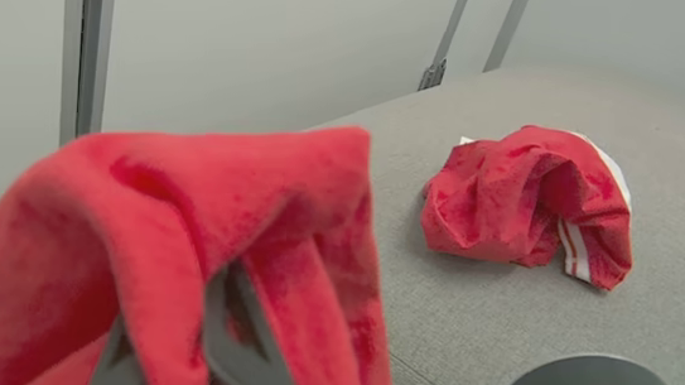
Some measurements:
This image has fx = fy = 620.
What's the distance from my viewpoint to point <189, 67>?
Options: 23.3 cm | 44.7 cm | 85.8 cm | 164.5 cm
85.8 cm

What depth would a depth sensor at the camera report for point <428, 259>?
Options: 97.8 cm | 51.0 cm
51.0 cm

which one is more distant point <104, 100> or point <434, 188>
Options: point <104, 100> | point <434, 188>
point <104, 100>

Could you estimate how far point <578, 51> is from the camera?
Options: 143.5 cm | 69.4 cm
143.5 cm

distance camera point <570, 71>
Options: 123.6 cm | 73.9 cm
123.6 cm

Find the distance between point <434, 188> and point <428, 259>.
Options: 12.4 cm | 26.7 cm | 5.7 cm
5.7 cm

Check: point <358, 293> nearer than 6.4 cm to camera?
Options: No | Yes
No

